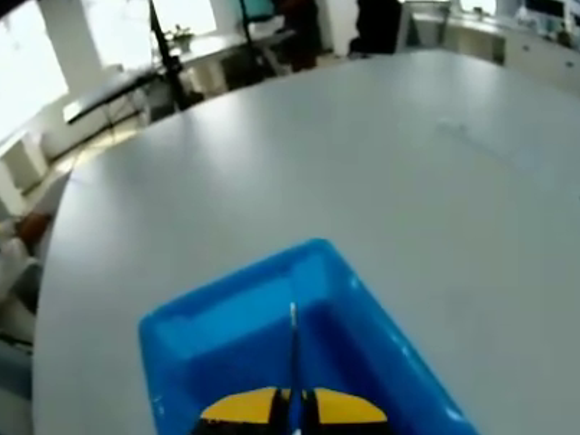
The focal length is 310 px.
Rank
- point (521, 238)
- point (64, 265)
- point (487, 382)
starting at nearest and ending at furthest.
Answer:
1. point (487, 382)
2. point (521, 238)
3. point (64, 265)

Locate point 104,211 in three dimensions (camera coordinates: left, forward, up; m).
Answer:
(0.258, 0.371, 0.013)

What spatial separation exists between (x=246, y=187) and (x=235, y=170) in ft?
0.158

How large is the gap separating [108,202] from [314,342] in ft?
1.183

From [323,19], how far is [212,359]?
14.368 ft

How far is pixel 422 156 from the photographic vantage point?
340 mm

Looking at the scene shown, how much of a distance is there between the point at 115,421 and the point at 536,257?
1.162 feet

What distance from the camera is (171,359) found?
0.536 feet

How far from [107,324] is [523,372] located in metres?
0.322

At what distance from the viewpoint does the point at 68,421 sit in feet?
0.490

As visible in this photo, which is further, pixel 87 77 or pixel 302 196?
pixel 87 77

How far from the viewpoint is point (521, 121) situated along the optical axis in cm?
39.5

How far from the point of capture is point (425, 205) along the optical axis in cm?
27.2

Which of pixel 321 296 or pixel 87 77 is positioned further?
pixel 87 77

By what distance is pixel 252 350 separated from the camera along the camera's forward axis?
185mm

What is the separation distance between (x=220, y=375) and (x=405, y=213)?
0.672ft

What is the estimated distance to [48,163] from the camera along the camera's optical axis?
3156 mm

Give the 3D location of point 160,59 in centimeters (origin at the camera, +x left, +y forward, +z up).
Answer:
(35.5, 71.3, 44.1)

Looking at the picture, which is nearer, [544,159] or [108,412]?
[108,412]

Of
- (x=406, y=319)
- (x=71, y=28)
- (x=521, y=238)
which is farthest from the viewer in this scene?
(x=71, y=28)

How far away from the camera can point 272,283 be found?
7.14 inches

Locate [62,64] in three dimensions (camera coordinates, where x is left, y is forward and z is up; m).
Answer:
(2.810, 2.676, 1.975)

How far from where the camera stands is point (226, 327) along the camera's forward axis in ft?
0.602
